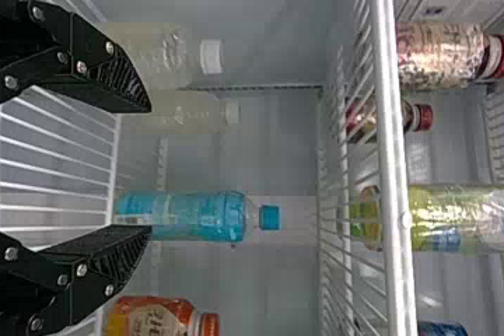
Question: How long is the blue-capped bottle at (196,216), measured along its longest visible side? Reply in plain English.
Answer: It's 7.8 in long.

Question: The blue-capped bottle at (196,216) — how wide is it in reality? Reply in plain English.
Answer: About 2.2 in, judging by the image.

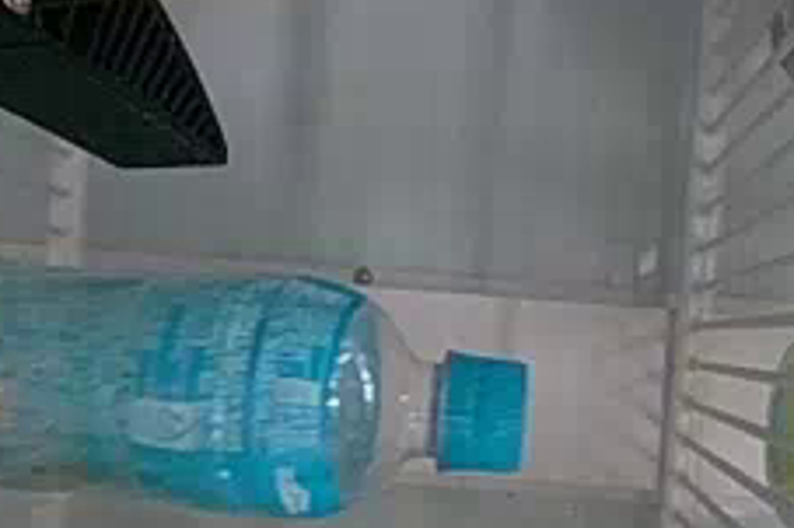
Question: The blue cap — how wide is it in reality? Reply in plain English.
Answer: About 0.9 in, judging by the image.

